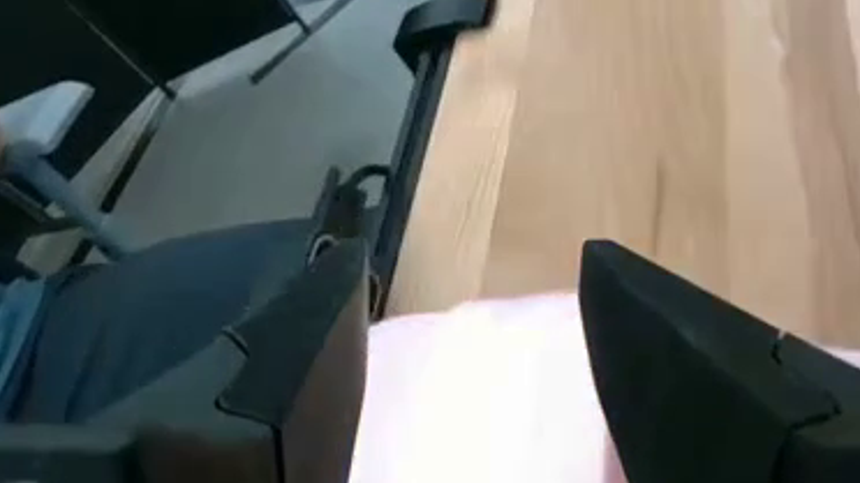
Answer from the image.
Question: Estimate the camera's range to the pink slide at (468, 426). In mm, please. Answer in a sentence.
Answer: That's 211 mm.

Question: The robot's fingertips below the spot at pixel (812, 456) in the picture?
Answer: No.

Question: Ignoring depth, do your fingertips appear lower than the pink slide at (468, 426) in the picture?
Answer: No.

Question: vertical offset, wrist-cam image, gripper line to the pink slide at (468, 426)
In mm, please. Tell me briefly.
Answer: Estimate: 95 mm down.

